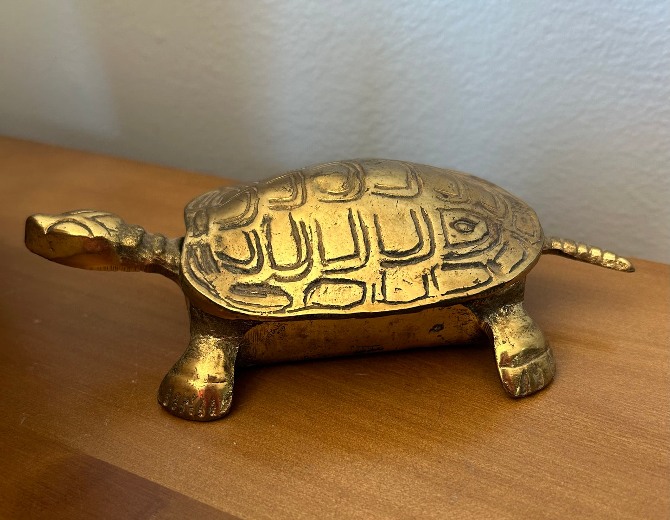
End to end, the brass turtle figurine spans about 0.190m.
